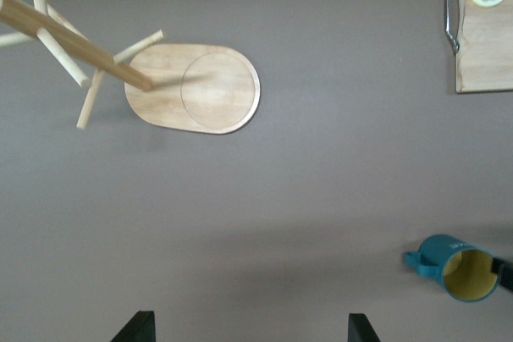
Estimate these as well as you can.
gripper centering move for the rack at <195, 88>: Left: 116 millimeters, up: 201 millimeters
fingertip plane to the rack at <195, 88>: 380 millimeters
